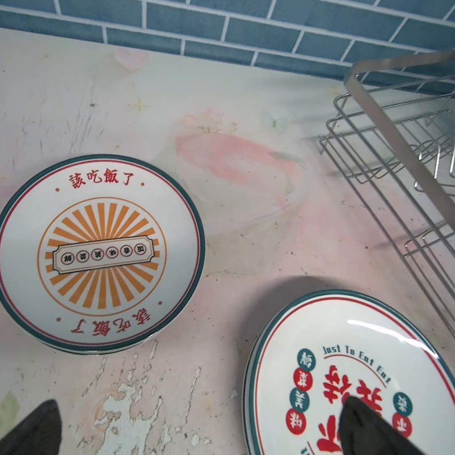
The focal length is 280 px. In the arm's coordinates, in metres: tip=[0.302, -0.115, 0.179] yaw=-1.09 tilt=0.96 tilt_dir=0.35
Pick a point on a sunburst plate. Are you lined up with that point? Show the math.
Sunburst plate: pixel (97, 254)
Where the gripper would land if lowered straight down: (156, 408)
Error right in the image ≈ -0.063 m
Error up in the image ≈ 0.116 m
Image right, in the arm's axes = (cos(yaw), sin(yaw)) = (cos(-1.09), sin(-1.09)) = (0.462, -0.887)
Image up, in the arm's axes = (-sin(yaw), cos(yaw)) = (0.887, 0.462)
Move = error right * image right + error up * image up = -0.063 * (0.462, -0.887) + 0.116 * (0.887, 0.462) = (0.074, 0.109) m
Goal = tip + move = (0.302, -0.115) + (0.074, 0.109) = (0.376, -0.006) m
Length of the move = sqrt(0.074^2 + 0.109^2) = 0.132 m
Lined up (within 0.02 m)? 0.132 >= 0.02, so no
